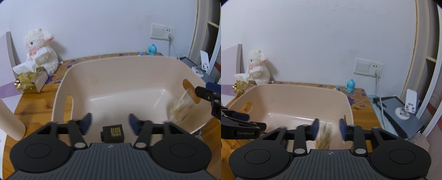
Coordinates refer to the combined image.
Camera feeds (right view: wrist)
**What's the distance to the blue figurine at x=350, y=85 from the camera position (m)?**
0.523

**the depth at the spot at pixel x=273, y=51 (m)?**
0.500

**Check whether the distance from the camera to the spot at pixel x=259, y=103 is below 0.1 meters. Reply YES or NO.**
NO

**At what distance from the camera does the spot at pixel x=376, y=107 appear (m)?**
0.544

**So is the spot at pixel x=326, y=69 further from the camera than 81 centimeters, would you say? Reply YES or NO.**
NO

